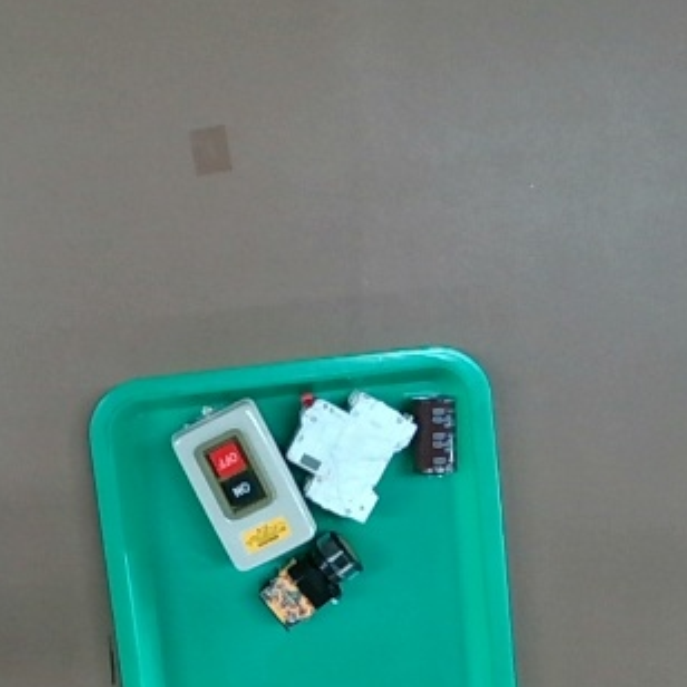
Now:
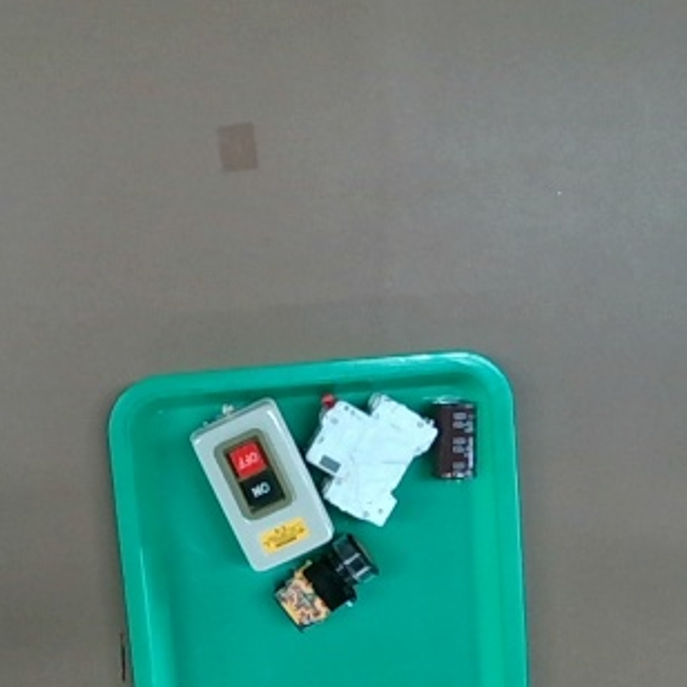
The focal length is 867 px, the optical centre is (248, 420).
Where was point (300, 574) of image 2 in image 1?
[284, 573]
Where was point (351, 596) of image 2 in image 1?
[336, 594]
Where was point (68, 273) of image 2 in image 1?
[46, 280]
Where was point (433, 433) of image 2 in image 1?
[413, 429]
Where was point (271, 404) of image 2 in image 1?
[249, 404]
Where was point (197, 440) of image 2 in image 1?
[177, 442]
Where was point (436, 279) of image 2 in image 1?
[411, 276]
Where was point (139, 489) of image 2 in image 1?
[122, 492]
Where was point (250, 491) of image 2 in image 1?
[231, 491]
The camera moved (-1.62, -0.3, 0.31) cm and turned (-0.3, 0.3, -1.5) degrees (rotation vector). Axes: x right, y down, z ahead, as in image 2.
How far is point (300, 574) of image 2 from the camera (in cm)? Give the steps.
In image 1: (284, 573)
Lens distortion: small
With the camera's turn undone = (284, 573) rotated by (0.3, -0.3, 1.5) degrees = (275, 569)
Disparity in x = 275 - 300 = -25 px
Pixels from centre = 275 - 248 = 27 px
Depth = (focal length * move right - pixels from centre * move ahead) / disparity = (867 * (-1.62) - 27 * 0.31) / (-25) = (-1404.54 - 8.37) / (-25) = -1412.91 / (-25) = 56.5 cm
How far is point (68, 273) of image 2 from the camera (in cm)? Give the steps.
In image 1: (46, 280)
Lens distortion: small
With the camera's turn undone = (46, 280) rotated by (0.3, -0.3, 1.5) degrees = (45, 270)
Disparity in x = 45 - 68 = -23 px
Pixels from centre = 45 - 248 = -203 px
Depth = (focal length * move right - pixels from centre * move ahead) / disparity = (867 * (-1.62) - (-203) * 0.31) / (-23) = (-1404.54 - (-62.93)) / (-23) = -1341.61 / (-23) = 58.3 cm
